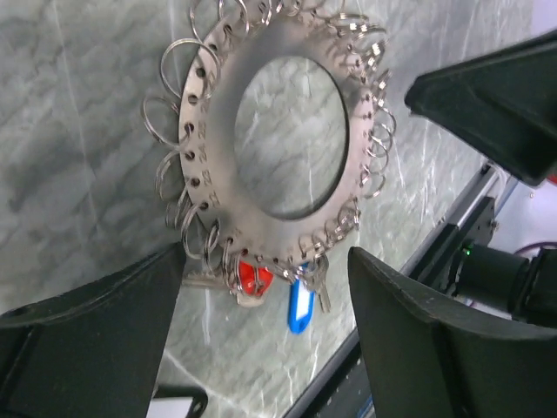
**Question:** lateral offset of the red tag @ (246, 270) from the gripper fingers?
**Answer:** Something like 1.0 cm left.

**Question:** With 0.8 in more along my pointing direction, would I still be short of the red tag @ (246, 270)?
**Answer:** No.

